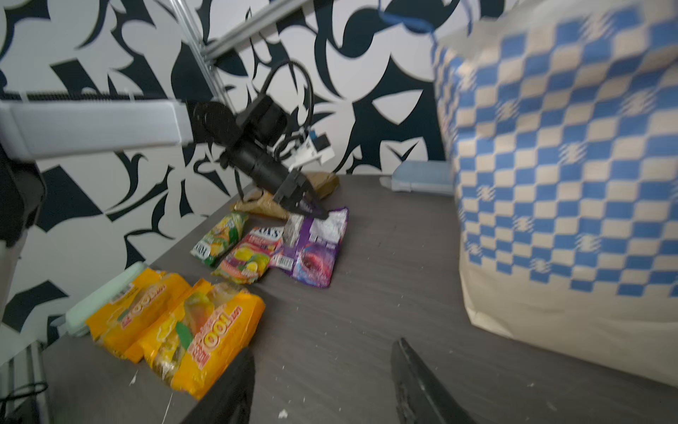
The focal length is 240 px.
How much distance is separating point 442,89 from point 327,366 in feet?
1.025

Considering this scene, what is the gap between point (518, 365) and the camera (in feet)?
0.793

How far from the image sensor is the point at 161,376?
0.315 meters

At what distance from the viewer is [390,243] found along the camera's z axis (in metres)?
0.436

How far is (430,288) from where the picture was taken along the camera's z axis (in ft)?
1.108

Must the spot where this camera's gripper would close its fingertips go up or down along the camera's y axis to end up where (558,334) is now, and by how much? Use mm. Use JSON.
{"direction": "down", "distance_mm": 54}

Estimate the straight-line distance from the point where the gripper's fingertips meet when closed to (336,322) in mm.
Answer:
273

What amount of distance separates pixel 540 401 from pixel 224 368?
340 millimetres

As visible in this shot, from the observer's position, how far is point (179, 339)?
0.335 meters

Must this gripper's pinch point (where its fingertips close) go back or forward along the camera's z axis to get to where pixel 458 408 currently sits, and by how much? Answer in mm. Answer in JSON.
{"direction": "back", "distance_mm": 38}

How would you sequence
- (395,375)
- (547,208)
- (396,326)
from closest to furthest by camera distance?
(395,375) < (547,208) < (396,326)

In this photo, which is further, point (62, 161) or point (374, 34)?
point (62, 161)

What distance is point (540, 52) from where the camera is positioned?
0.127 meters

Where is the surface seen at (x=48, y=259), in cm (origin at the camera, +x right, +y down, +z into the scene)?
(-65.6, 10.0, 55.8)

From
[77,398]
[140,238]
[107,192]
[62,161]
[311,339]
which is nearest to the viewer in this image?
[311,339]

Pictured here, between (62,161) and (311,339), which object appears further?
(62,161)

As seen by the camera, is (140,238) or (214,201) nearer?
(140,238)

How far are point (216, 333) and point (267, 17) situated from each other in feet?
2.138

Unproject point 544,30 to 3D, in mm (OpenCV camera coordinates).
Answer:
(114, -89, 123)

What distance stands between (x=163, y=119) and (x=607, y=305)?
501 mm

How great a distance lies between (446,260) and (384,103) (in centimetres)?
38.2

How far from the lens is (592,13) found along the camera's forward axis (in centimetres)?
11.3

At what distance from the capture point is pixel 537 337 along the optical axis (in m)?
0.237

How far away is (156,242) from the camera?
736 millimetres

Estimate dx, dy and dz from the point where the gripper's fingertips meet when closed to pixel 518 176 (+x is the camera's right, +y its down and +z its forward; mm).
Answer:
(137, -75, 74)

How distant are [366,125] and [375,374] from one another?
532mm

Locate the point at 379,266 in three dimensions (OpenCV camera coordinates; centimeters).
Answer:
(9.0, 8.4, 40.2)
